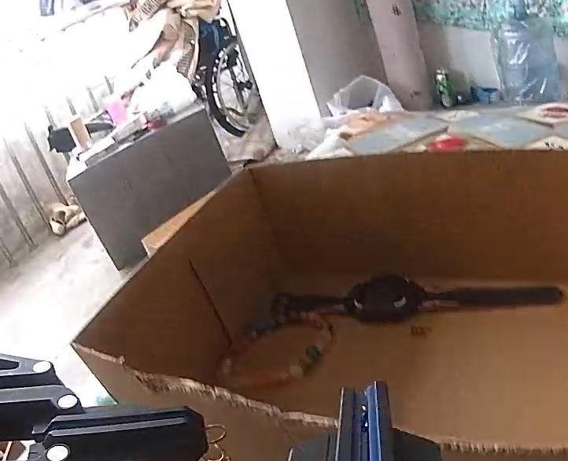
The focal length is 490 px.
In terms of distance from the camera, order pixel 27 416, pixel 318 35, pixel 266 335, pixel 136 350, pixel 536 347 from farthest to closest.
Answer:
pixel 318 35, pixel 266 335, pixel 136 350, pixel 536 347, pixel 27 416

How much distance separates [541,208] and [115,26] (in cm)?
292.7

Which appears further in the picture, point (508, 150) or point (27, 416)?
point (508, 150)

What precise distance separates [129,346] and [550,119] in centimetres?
59.9

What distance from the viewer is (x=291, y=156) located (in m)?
2.08

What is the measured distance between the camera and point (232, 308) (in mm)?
401

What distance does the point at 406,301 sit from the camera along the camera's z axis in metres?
0.35

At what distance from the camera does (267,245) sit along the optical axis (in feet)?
1.45

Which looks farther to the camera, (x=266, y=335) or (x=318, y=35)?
(x=318, y=35)

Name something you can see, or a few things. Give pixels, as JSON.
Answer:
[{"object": "small gold hoop", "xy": [215, 442]}]

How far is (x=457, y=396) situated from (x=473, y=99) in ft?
6.90

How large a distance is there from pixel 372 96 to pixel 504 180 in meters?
1.81

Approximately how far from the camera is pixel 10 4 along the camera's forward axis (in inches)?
82.04

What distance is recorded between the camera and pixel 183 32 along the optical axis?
80.97 inches

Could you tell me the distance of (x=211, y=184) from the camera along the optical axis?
69.79 inches

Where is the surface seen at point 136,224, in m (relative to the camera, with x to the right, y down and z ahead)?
(-0.537, -0.029, 1.703)

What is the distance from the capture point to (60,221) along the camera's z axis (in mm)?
2373

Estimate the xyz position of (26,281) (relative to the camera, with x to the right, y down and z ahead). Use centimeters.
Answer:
(-122.0, 20.2, 203.8)
